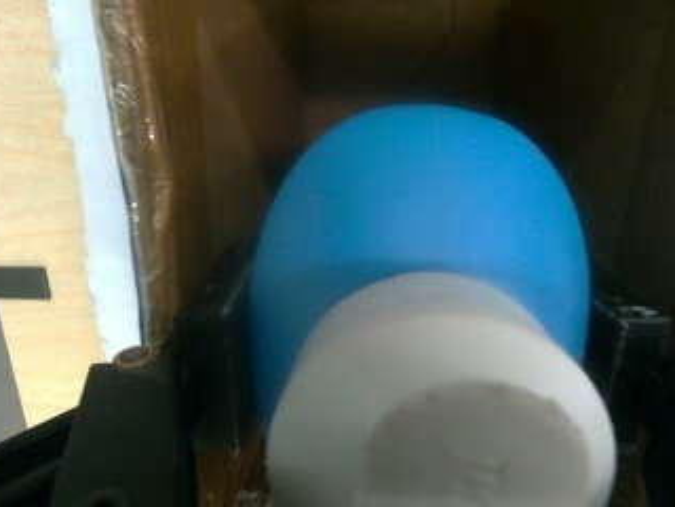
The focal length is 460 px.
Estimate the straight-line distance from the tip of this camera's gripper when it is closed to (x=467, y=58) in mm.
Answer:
147

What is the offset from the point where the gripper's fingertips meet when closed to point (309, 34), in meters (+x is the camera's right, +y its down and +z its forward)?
(-0.026, -0.104, 0.102)

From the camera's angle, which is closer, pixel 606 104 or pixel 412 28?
pixel 606 104

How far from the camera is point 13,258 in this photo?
0.288 metres

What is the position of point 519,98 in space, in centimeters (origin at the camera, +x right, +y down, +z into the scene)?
(7.6, -6.5, 18.8)

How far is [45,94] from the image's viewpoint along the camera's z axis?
25.4 cm

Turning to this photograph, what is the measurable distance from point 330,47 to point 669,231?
0.172 metres

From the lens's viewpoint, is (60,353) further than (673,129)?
Yes

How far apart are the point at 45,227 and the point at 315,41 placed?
0.644ft

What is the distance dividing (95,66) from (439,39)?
0.563ft

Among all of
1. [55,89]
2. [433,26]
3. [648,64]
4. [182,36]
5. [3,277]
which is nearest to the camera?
[182,36]

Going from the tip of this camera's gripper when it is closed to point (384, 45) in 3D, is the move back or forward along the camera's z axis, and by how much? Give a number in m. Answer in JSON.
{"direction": "forward", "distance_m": 0.103}

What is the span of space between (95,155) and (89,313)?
0.107 meters

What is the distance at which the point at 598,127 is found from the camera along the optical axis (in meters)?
0.121

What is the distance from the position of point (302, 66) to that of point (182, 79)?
0.153 m

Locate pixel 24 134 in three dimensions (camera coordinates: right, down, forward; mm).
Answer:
(-177, -68, 263)

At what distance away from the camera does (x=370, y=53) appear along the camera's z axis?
21.6 centimetres

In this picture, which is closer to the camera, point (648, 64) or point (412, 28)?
point (648, 64)

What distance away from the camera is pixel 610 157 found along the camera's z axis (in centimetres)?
11.4

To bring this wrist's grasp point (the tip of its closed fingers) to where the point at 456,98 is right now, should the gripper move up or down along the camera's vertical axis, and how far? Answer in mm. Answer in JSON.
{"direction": "up", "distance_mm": 77}

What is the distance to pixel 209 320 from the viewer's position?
0.075m

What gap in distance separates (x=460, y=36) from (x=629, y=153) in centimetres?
13.2

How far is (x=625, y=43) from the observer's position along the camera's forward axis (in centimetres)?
10.8

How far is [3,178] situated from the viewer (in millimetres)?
273

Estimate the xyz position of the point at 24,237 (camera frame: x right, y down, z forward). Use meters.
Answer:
(-0.191, -0.010, 0.283)

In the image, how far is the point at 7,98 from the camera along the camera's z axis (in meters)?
0.258

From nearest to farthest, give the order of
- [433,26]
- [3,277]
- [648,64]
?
[648,64] → [433,26] → [3,277]
